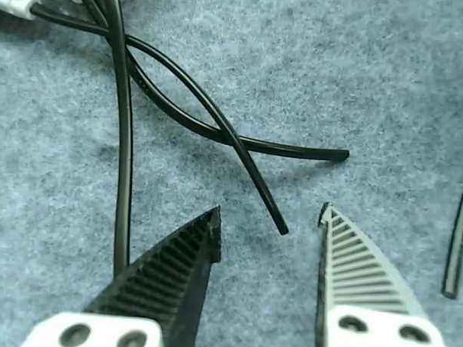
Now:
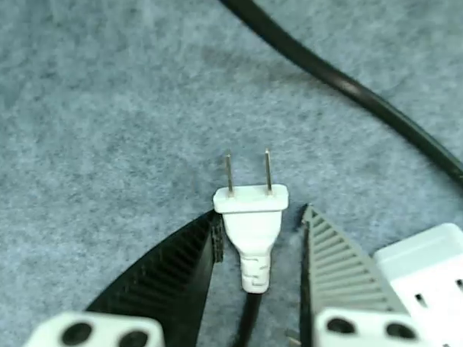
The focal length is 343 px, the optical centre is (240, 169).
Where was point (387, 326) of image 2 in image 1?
on the gripper
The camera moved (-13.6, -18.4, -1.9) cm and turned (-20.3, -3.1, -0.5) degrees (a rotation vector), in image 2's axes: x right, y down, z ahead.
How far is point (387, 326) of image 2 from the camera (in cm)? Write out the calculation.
In image 1: it moves with the camera, so can't triangulate
Depth ≈ 7.3 cm
